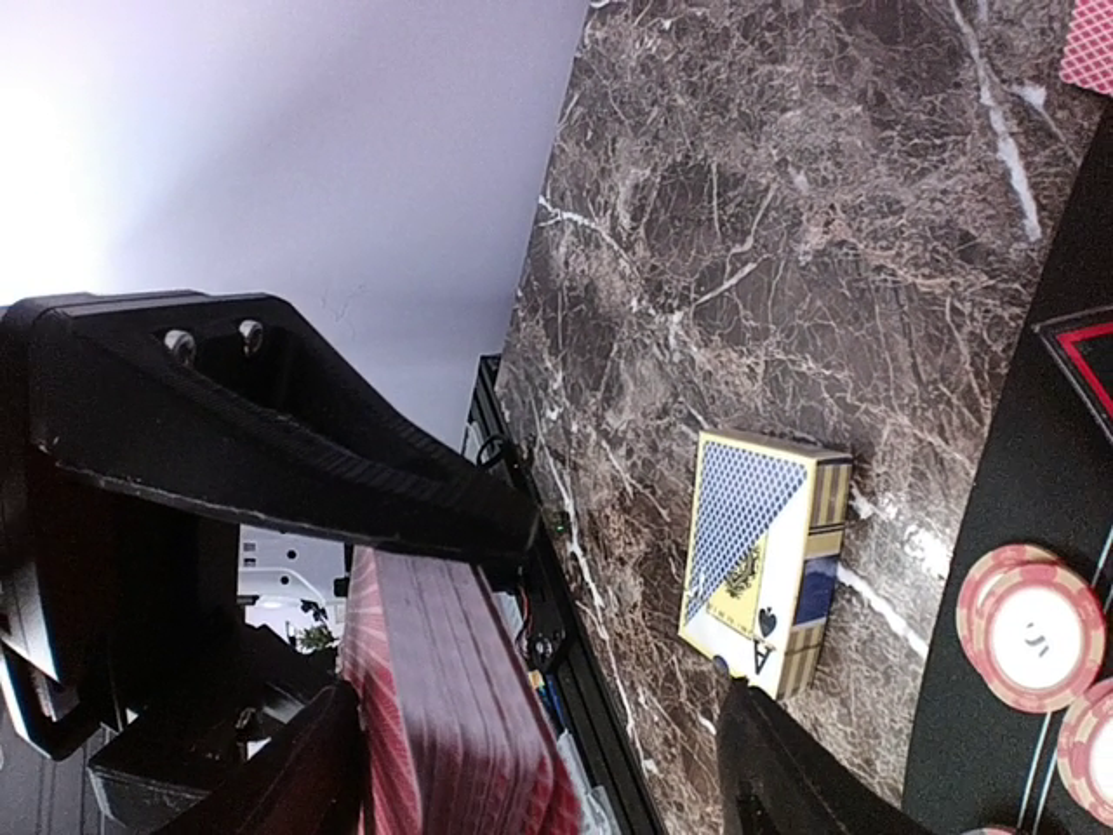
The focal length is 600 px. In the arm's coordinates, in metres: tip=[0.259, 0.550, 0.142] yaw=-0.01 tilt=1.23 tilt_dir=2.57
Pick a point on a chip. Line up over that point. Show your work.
Chip: pixel (1037, 642)
Going straight down, the gripper lands at: (943, 605)
Offset right in the picture ≈ 0.035 m
Offset up in the picture ≈ -0.005 m
Picture right, in the arm's axes = (cos(yaw), sin(yaw)) = (cos(-0.01), sin(-0.01)) = (1.000, -0.010)
Picture up, in the arm's axes = (-sin(yaw), cos(yaw)) = (0.010, 1.000)
Move = offset right × picture right + offset up × picture up = 0.035 × (1.000, -0.010) + (-0.005) × (0.010, 1.000) = (0.035, -0.005) m
New position = tip + move = (0.259, 0.550) + (0.035, -0.005) = (0.294, 0.545) m
Distance to move = √(0.035² + (-0.005)²) = 0.035 m
Lined up already (within 0.02 m)? 0.035 ≥ 0.02, so no
